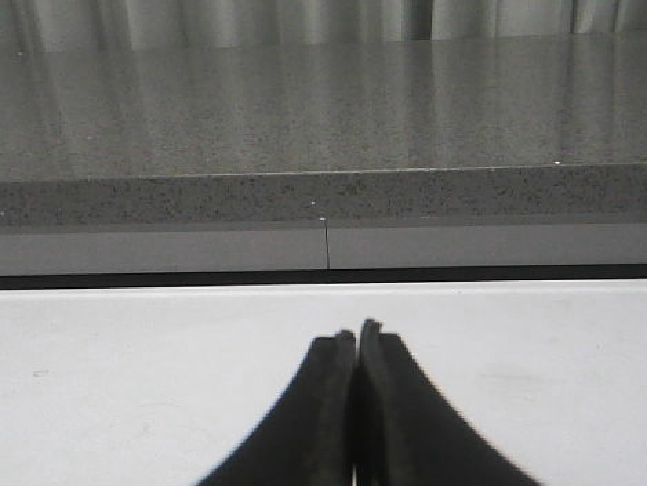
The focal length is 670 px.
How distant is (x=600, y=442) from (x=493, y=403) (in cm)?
6.2

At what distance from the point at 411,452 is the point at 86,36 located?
1.19 m

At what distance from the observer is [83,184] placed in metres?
0.53

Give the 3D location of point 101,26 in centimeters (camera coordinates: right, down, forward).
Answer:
(-37.0, -36.1, 114.5)

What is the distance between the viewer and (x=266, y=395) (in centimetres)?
42.8

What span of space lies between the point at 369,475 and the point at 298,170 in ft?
1.40

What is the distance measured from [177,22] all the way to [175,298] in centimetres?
72.5

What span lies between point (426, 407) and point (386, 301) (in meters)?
0.43

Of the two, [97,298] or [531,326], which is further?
[97,298]

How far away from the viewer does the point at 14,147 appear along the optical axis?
0.63 metres

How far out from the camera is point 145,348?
484 mm

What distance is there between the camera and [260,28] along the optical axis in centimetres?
112.0

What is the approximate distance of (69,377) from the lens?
1.506 feet

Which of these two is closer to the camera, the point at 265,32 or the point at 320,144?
the point at 320,144

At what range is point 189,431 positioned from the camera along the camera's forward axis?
0.40m

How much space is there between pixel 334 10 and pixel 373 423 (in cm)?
107.1

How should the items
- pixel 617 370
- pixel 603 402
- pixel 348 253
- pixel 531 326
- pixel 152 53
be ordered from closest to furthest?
pixel 603 402 → pixel 617 370 → pixel 531 326 → pixel 348 253 → pixel 152 53

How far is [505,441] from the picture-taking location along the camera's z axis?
1.229 ft

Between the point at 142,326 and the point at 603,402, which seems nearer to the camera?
the point at 603,402

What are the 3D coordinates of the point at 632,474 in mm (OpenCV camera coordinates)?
(158, 118, 345)

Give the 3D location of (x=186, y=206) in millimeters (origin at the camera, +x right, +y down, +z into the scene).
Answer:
(-106, -29, 531)

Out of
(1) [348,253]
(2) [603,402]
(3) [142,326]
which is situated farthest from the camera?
(1) [348,253]

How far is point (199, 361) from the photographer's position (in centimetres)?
46.6
